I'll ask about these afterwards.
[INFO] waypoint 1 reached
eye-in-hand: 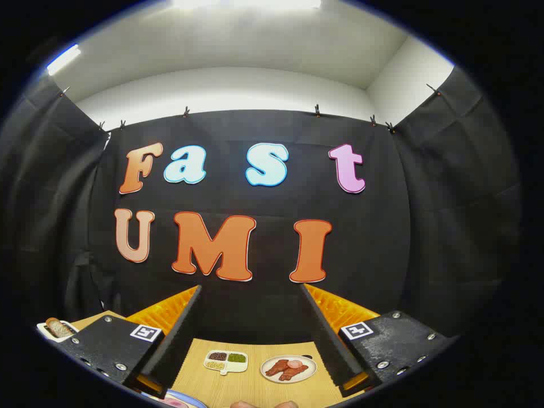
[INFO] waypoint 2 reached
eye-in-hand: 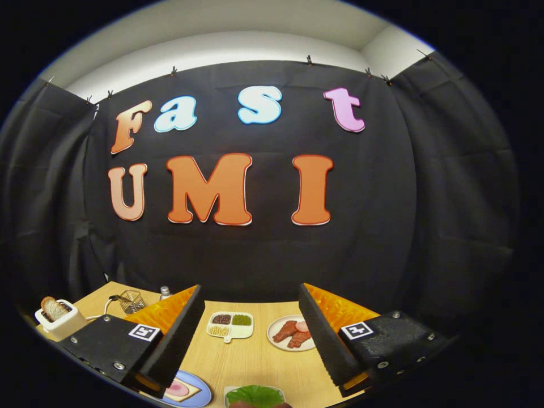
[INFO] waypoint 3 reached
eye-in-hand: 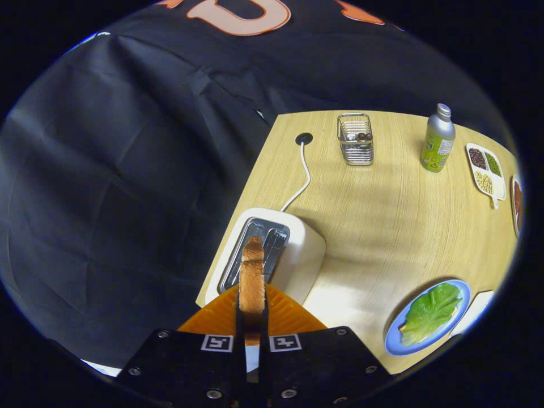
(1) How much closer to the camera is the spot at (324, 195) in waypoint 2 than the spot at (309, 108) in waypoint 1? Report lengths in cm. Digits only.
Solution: 74.0
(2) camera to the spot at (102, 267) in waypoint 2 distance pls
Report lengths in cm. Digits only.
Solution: 75.7
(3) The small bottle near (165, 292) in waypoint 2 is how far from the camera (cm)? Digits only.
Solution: 45.2
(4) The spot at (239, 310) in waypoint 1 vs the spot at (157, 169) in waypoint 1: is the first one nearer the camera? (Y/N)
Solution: Y
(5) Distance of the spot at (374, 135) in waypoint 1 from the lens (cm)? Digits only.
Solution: 99.0
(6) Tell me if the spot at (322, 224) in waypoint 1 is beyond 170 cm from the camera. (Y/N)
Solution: N
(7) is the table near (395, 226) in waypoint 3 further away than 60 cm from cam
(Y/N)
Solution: N
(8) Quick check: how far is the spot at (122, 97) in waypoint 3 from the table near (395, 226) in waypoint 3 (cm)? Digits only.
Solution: 96.7
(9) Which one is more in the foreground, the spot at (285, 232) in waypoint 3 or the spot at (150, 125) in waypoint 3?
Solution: spot at (285, 232) in waypoint 3
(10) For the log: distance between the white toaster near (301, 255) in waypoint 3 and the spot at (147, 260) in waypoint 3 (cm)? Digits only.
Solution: 60.1
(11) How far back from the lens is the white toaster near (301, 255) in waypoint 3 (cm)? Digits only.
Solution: 24.6
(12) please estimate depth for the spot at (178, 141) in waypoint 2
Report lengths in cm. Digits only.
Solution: 71.9
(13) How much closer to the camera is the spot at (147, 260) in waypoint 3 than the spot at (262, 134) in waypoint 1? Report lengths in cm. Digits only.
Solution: 39.9
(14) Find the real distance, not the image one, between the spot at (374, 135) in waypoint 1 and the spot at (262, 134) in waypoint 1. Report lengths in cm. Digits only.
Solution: 71.3
